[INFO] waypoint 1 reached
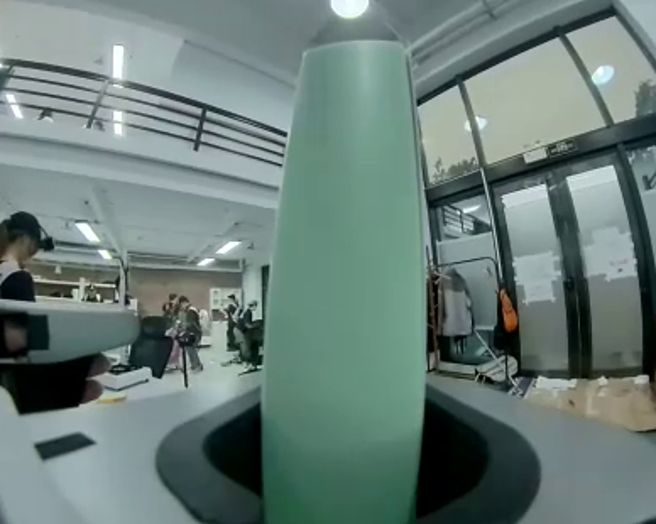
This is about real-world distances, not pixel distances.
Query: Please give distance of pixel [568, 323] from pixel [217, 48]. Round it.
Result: approximately 5.7 metres
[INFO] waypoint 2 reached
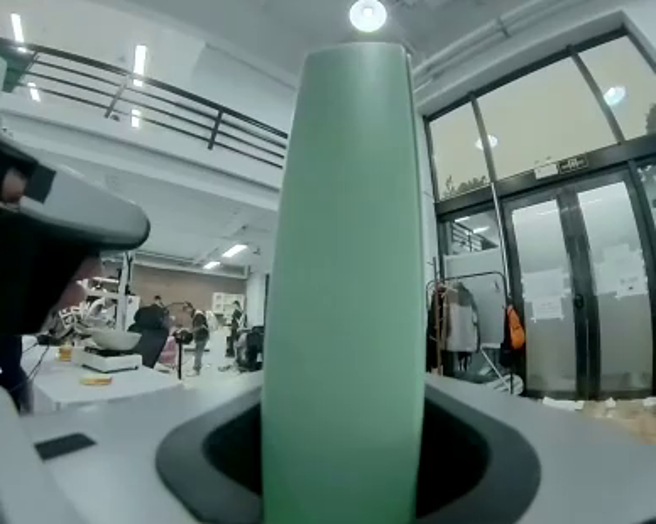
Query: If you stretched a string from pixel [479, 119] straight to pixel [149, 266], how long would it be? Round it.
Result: approximately 7.6 metres
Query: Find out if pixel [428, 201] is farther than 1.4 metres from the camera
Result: yes
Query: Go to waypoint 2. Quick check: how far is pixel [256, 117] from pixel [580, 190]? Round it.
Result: approximately 4.2 metres
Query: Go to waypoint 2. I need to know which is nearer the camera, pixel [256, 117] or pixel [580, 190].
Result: pixel [580, 190]
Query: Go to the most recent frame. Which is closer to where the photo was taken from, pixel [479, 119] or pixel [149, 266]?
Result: pixel [479, 119]
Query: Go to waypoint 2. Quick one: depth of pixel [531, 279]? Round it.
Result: approximately 2.3 metres
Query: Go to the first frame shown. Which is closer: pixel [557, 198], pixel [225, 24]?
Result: pixel [557, 198]
